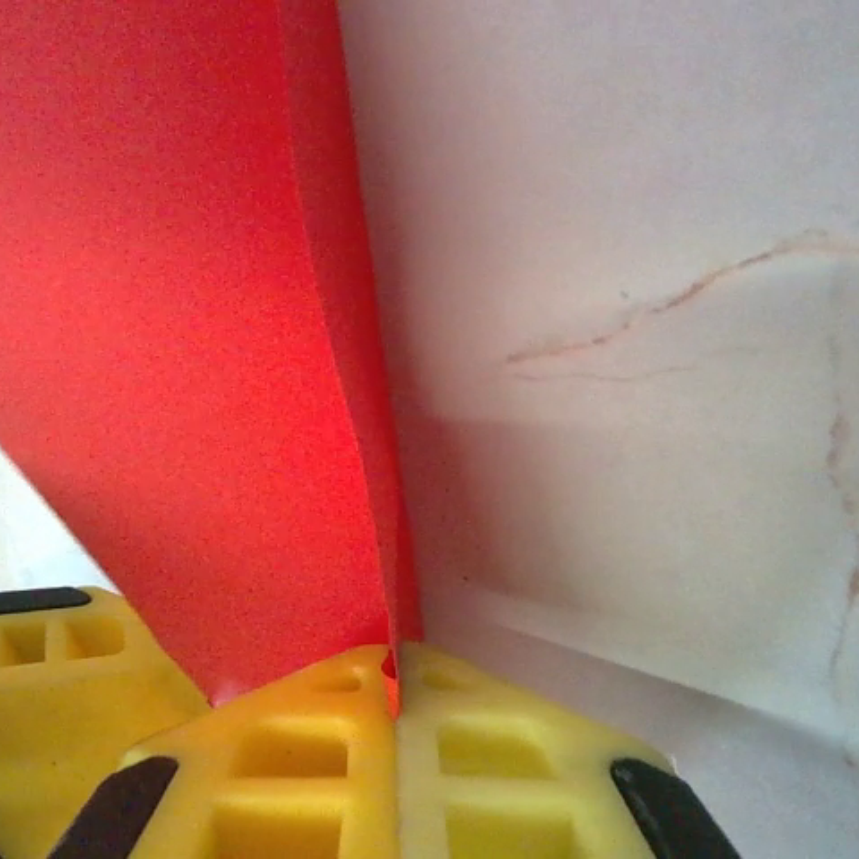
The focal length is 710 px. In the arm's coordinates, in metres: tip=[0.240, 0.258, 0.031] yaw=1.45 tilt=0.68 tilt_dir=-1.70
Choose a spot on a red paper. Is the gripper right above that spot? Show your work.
Red paper: pixel (95, 197)
Where the gripper would land: (478, 602)
Gap right in the picture ≈ -0.069 m
Gap up in the picture ≈ 0.055 m
Picture right, in the arm's axes = (cos(yaw), sin(yaw)) = (cos(1.45), sin(1.45)) = (0.121, 0.993)
Picture up, in the arm's axes = (-sin(yaw), cos(yaw)) = (-0.993, 0.121)
Move = gap right × picture right + gap up × picture up = -0.069 × (0.121, 0.993) + 0.055 × (-0.993, 0.121) = (-0.063, -0.062) m
Target = tip + move = (0.240, 0.258) + (-0.063, -0.062) = (0.177, 0.196) m
Length of the move = √((-0.063)² + (-0.062)²) = 0.088 m
Lined up (within 0.02 m)? 0.088 ≥ 0.02, so no
